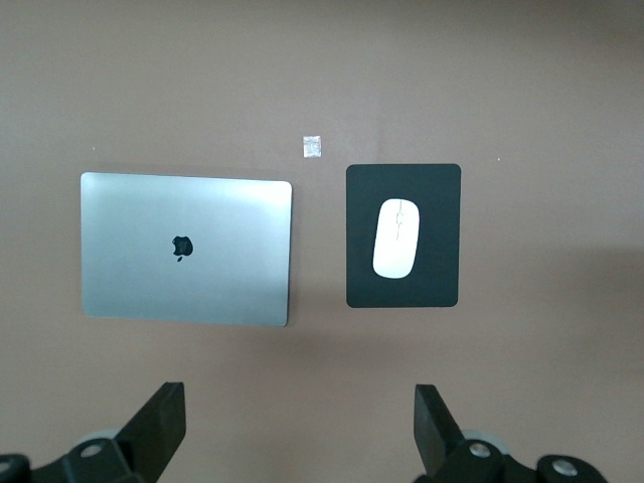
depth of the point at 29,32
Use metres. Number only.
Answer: 0.544
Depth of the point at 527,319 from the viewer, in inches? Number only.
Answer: 22.6
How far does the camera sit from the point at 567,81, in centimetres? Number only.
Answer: 53.8
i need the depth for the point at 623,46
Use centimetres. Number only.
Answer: 53.3
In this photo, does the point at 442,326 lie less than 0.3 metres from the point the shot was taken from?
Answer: no
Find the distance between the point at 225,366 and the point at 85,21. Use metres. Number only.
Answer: 0.532
